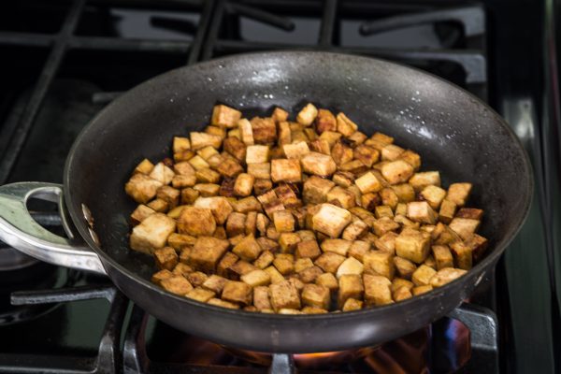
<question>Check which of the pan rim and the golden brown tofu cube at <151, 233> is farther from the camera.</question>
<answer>The golden brown tofu cube</answer>
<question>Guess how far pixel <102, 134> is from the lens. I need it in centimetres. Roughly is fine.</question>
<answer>78 centimetres</answer>
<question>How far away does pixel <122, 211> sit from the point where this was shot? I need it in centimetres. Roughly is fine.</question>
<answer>78 centimetres</answer>
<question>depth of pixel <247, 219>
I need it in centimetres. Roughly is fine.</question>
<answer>77 centimetres</answer>
